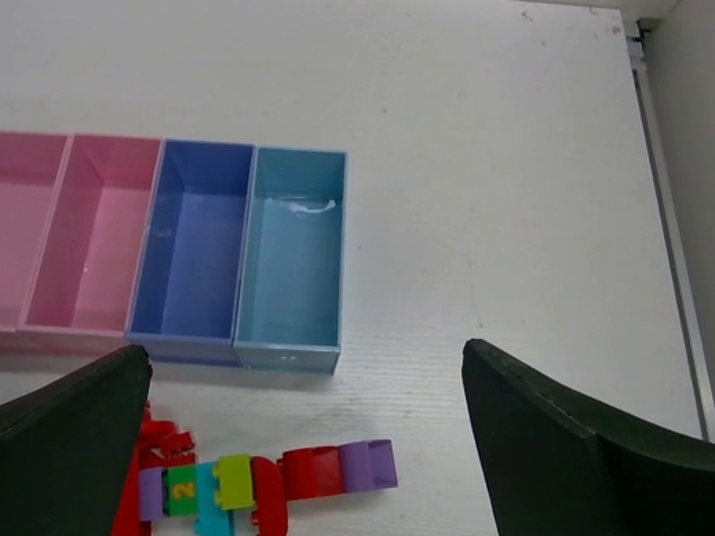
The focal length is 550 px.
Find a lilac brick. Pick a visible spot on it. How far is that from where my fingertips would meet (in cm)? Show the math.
Where the fingertips would meet: pixel (304, 354), depth ≈ 14.9 cm
Lilac brick: pixel (150, 478), depth ≈ 35.3 cm
Forward = object depth - fingertip depth = 35.3 - 14.9 = 20.4 cm
Right of the fingertips ≈ -10.7 cm
Down from the fingertips ≈ 10.8 cm
Total distance = √(forward² + right² + down²) = √(20.4² + (-10.7)² + 10.8²) = 25.4 cm
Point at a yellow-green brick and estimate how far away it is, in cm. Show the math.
Pixel: (233, 469)
Opposite edges: (230, 456), (235, 509)
Size in pixels = √((235 - 230)² + (509 - 456)²) = 53 px
Real size ≈ 3.1 cm
Distance = focal length × real size / size in pixels = 550 × 3.1 / 53 = 32.2 cm
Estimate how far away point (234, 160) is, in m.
0.452
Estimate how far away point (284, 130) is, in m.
0.528
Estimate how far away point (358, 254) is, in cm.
48.3
